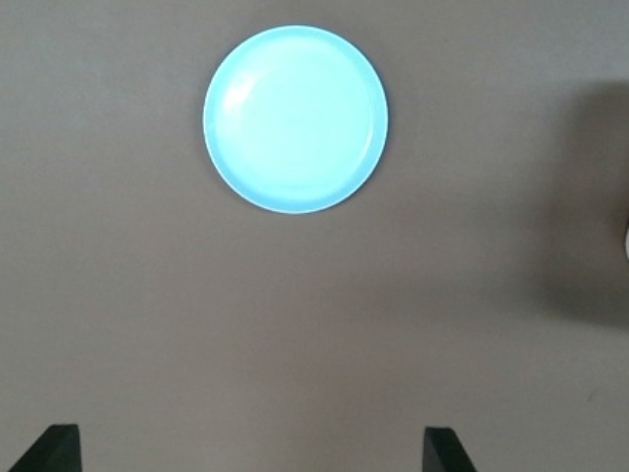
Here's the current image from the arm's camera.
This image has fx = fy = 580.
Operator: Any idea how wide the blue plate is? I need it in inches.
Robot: 7.3
